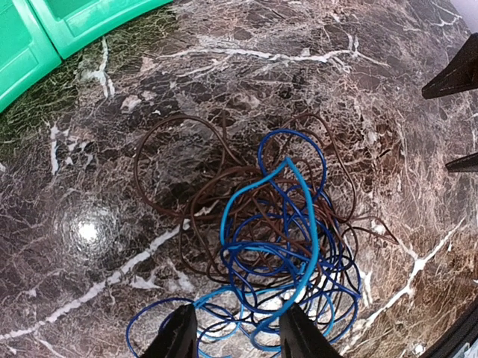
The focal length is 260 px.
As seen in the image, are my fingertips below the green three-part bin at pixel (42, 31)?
yes
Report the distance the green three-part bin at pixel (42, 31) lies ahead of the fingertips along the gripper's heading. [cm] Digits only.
9.2
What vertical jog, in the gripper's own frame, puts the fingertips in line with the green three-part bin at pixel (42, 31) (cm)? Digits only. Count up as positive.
13.2
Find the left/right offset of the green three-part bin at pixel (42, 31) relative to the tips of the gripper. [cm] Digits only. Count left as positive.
13.6
